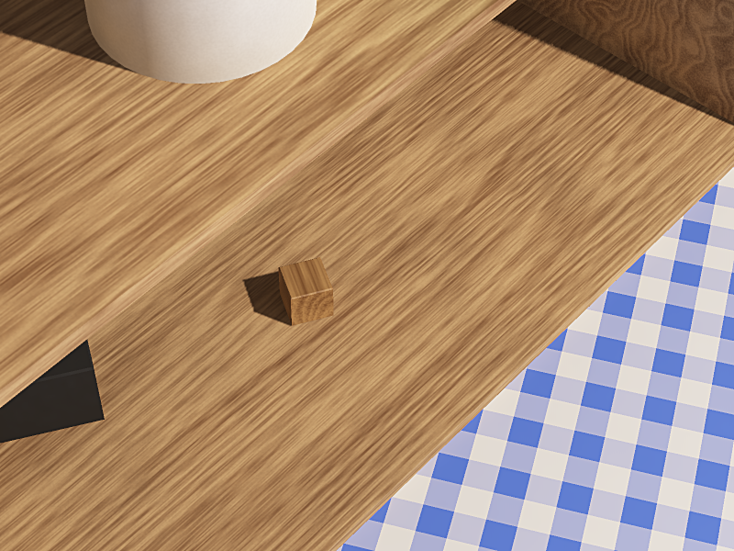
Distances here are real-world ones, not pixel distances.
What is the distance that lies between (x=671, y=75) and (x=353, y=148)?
14.9cm

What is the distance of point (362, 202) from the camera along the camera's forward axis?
2.304 feet

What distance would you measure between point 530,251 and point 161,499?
18.9 centimetres

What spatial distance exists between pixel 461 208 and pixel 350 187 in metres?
0.049

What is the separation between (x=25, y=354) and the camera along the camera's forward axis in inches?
15.24

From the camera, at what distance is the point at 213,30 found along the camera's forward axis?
432mm

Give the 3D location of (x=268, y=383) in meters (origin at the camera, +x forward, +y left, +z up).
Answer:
(0.641, 0.039, -0.042)

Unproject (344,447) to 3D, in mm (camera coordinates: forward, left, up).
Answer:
(622, 9, -65)

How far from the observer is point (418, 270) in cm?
67.8

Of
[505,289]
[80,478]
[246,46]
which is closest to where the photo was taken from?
[246,46]

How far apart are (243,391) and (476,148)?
0.163 meters

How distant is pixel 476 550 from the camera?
60.0cm

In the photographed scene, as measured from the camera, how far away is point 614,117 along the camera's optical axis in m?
0.736

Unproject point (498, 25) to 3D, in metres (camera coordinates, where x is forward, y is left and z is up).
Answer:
(0.775, -0.062, 0.118)

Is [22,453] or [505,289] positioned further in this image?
[505,289]

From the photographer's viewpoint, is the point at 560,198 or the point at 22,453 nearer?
the point at 22,453

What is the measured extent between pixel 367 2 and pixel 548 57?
1.003ft

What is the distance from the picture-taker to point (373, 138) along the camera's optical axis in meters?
0.727

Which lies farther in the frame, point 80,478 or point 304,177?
point 304,177

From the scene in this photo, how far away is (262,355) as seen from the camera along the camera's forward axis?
65.0 cm

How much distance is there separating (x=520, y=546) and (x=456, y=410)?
0.201ft

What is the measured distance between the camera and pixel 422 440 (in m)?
0.624

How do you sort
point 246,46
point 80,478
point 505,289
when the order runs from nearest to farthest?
point 246,46, point 80,478, point 505,289
